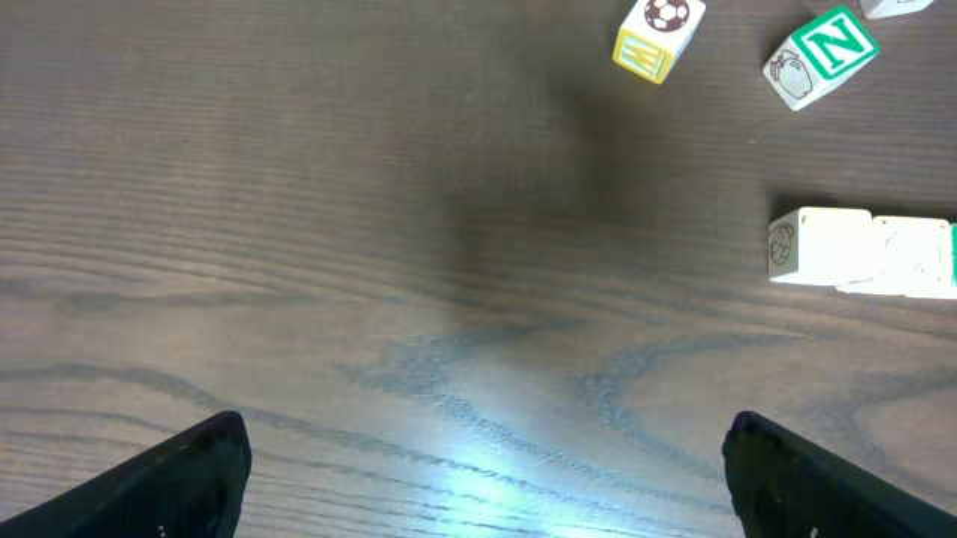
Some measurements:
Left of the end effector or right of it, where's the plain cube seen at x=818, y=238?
I'm going with right.
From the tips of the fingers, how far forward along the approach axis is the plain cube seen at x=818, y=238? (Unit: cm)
12.2 cm forward.
